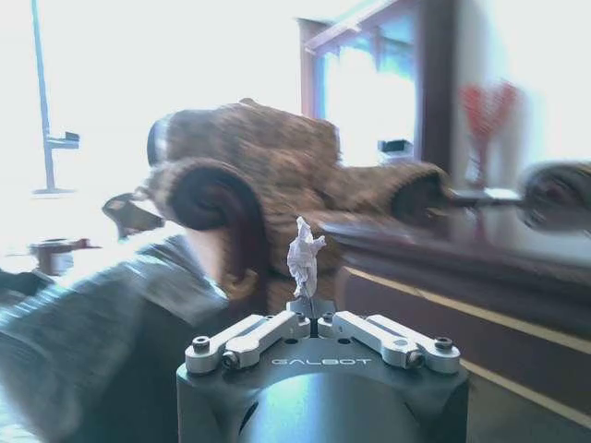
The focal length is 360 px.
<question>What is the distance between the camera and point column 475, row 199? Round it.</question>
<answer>Its depth is about 184 cm.</answer>
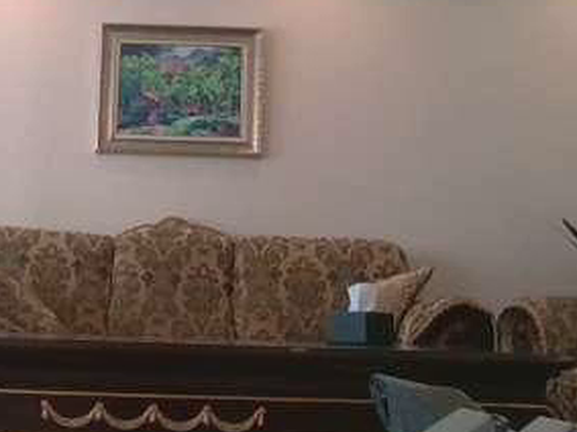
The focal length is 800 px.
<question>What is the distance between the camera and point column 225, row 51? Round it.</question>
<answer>Its depth is about 385 cm.</answer>
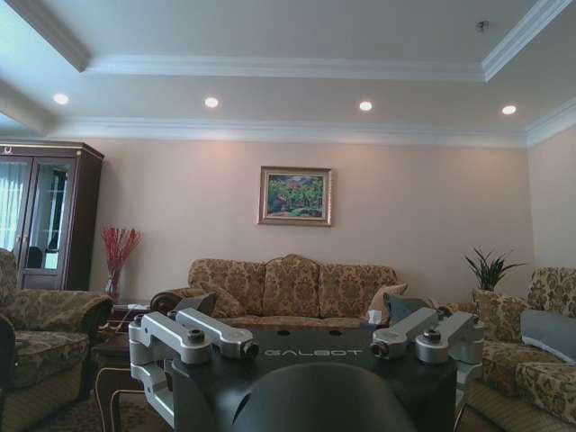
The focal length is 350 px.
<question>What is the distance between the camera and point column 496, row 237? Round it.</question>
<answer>Its depth is about 372 cm.</answer>
